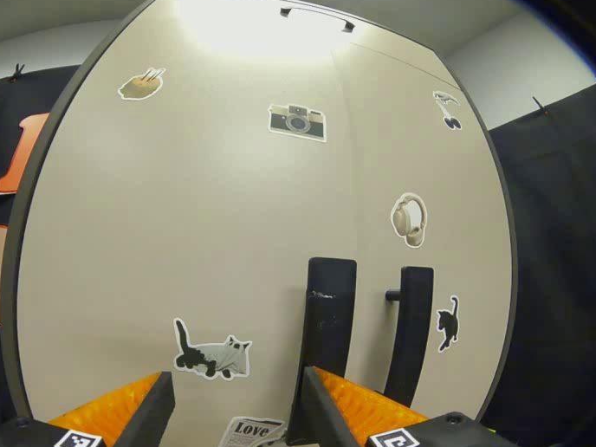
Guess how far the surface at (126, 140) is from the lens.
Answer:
6.5 inches
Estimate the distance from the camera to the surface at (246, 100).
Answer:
8.1 inches
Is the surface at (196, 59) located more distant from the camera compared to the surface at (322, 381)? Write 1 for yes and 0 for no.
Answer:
1
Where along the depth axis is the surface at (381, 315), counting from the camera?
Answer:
7.3 inches
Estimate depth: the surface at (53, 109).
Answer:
5.9 inches
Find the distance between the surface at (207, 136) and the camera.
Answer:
7.2 inches
